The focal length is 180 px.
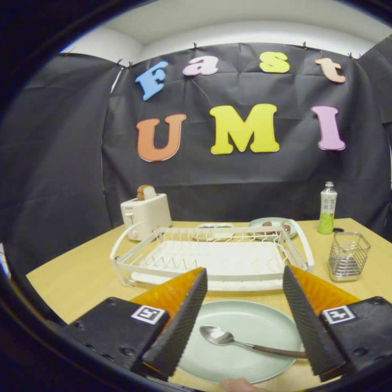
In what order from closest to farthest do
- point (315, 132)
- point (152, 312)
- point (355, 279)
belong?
point (152, 312) < point (355, 279) < point (315, 132)

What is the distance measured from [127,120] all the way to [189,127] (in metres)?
0.45

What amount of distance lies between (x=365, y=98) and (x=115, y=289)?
153.8 cm

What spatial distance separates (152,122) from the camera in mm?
933

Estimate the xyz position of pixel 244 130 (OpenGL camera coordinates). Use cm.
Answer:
(22.3, 38.4, -80.7)

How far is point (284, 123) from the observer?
739mm

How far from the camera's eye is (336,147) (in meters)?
0.65

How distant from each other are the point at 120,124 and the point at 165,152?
1.468 ft

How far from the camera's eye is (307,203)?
0.75 meters

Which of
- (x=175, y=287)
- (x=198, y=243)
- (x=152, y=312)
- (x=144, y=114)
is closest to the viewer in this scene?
(x=152, y=312)

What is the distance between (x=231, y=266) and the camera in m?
0.40

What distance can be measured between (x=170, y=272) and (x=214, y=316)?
4.85 inches

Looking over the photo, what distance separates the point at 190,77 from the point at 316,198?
111.3cm

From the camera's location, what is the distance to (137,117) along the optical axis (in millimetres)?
953

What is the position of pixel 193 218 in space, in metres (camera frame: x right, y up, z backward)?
(-0.016, -0.139, -0.932)

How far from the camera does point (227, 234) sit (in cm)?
57.3

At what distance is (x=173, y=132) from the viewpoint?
90.6 cm

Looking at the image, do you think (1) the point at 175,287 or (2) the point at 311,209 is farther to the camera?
(2) the point at 311,209

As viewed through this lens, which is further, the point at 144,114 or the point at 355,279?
the point at 144,114

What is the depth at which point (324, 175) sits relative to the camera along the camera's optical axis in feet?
2.31

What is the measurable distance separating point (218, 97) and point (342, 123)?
714mm

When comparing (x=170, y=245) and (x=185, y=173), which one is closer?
(x=170, y=245)

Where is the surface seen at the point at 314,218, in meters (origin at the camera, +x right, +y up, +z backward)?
(0.600, -0.132, -0.748)
